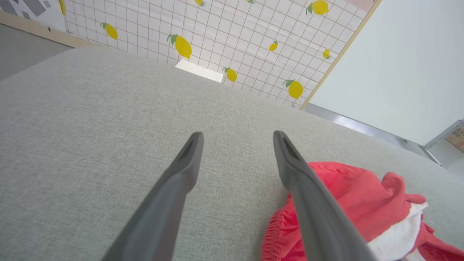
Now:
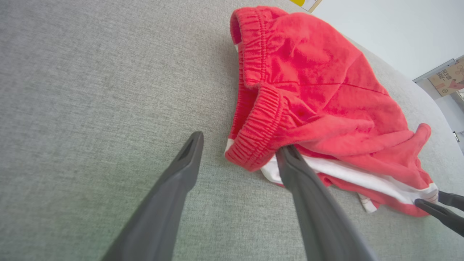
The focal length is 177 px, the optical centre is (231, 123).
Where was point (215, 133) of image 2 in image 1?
[237, 244]
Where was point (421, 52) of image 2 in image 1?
[425, 118]
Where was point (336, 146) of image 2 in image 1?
hidden
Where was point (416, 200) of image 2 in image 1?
out of view
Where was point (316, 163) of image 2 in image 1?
out of view
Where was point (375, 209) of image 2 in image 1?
out of view
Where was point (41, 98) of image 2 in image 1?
[119, 225]
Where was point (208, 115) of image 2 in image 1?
[232, 228]
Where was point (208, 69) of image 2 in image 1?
[230, 186]
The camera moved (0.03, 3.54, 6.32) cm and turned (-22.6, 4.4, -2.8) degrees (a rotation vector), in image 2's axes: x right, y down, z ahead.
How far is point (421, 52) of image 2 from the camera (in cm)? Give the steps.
In image 1: (425, 118)
Lens distortion: too large to triangulate
Depth ≈ 107.6 cm
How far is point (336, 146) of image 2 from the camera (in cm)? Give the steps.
In image 1: hidden, so can't triangulate
Depth ≈ 14.3 cm
